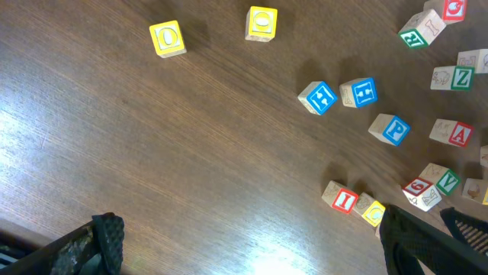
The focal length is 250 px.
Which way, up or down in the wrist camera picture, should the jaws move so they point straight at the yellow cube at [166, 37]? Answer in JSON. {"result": "up"}
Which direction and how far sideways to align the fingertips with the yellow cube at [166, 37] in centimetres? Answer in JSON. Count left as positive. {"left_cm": 8.2}
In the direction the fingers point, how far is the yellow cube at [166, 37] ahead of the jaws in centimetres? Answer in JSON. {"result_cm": 21.2}
